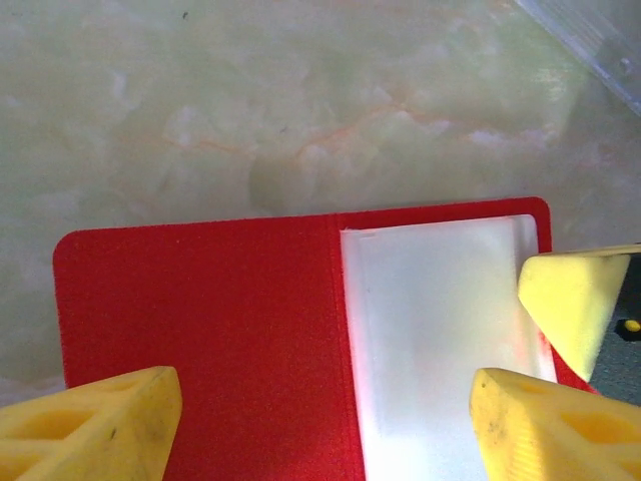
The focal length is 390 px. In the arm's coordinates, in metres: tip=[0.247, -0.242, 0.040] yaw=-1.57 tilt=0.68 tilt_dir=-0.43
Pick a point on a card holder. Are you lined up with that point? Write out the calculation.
Card holder: pixel (201, 332)
Spot straight below the gripper: (299, 346)
Gap right in the image ≈ -0.029 m
Gap up in the image ≈ 0.005 m
Image right, in the arm's axes = (cos(yaw), sin(yaw)) = (cos(-1.57), sin(-1.57)) = (0.001, -1.000)
Image up, in the arm's axes = (-sin(yaw), cos(yaw)) = (1.000, 0.001)
Move = gap right × image right + gap up × image up = -0.029 × (0.001, -1.000) + 0.005 × (1.000, 0.001) = (0.005, 0.029) m
Goal = tip + move = (0.247, -0.242) + (0.005, 0.029) = (0.252, -0.213) m
Distance to move = √(0.005² + 0.029²) = 0.029 m
Lined up (within 0.02 m)? 0.029 ≥ 0.02, so no
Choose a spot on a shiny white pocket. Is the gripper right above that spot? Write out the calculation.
Shiny white pocket: pixel (431, 332)
Spot straight below the gripper: (299, 346)
Gap right in the image ≈ 0.047 m
Gap up in the image ≈ 0.002 m
Image right, in the arm's axes = (cos(yaw), sin(yaw)) = (cos(-1.57), sin(-1.57)) = (0.001, -1.000)
Image up, in the arm's axes = (-sin(yaw), cos(yaw)) = (1.000, 0.001)
Move = gap right × image right + gap up × image up = 0.047 × (0.001, -1.000) + 0.002 × (1.000, 0.001) = (0.002, -0.047) m
Goal = tip + move = (0.247, -0.242) + (0.002, -0.047) = (0.249, -0.289) m
Distance to move = √(0.002² + (-0.047)²) = 0.047 m
Lined up (within 0.02 m)? 0.047 ≥ 0.02, so no
